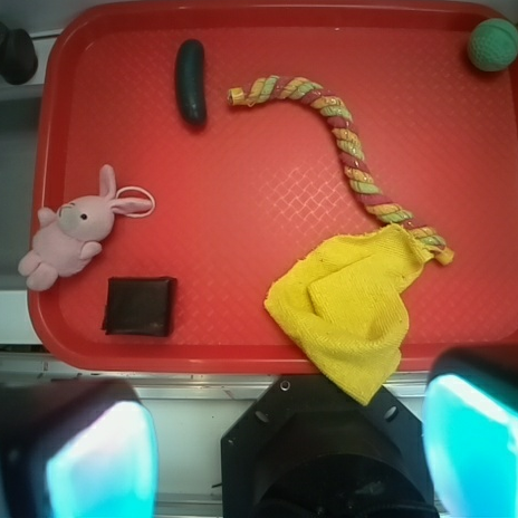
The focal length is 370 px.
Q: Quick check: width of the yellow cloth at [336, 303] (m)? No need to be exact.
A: Around 0.11 m across.
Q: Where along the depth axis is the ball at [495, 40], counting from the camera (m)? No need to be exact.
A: Around 0.28 m.
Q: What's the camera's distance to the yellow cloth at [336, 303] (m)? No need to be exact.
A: 0.27 m from the camera.
